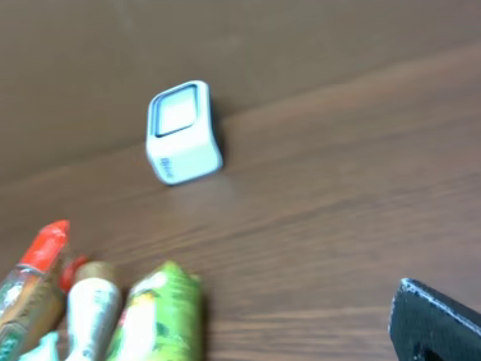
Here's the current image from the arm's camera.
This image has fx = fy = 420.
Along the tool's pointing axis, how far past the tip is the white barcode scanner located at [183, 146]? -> Approximately 16.3 in.
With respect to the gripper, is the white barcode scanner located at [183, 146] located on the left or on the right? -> Left.
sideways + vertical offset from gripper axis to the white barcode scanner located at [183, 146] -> Left 0.4 in, down 5.8 in.
